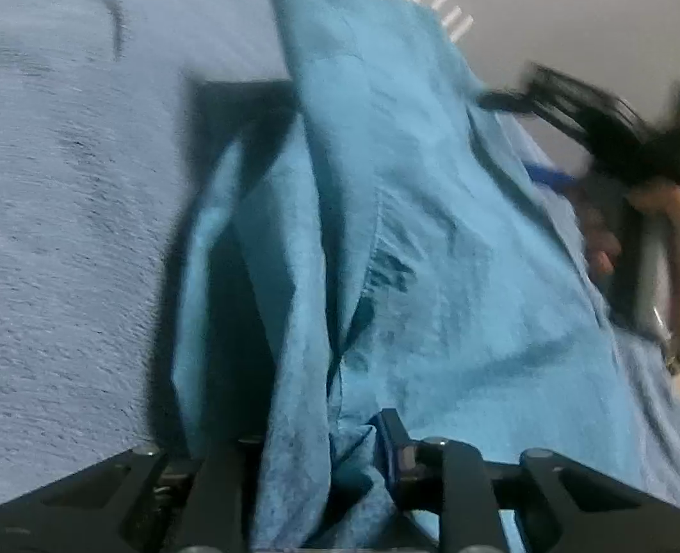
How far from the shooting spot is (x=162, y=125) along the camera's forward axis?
0.293m

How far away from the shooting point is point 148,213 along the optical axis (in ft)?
0.814

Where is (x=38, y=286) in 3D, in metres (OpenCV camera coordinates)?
(-0.125, 0.002, 0.170)

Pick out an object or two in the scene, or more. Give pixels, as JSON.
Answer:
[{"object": "crumpled teal woven garment", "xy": [424, 237]}]

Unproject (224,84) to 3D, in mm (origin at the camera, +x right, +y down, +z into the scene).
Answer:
(-95, -159, 363)

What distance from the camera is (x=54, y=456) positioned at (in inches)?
5.38

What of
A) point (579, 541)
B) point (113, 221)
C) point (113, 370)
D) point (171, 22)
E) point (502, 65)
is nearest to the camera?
point (579, 541)

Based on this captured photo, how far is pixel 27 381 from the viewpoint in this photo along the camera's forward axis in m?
0.144

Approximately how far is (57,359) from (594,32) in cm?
233.6

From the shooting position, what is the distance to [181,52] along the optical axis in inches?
13.77

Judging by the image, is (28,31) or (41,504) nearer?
(41,504)

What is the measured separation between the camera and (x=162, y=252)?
239 mm

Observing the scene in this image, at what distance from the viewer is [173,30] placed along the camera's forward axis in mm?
361

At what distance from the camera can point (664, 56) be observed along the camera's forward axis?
1.831 meters

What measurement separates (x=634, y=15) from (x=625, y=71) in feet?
0.986

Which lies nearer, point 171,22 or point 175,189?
point 175,189

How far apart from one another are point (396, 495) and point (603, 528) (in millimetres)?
54

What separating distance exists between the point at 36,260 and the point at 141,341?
0.200 feet
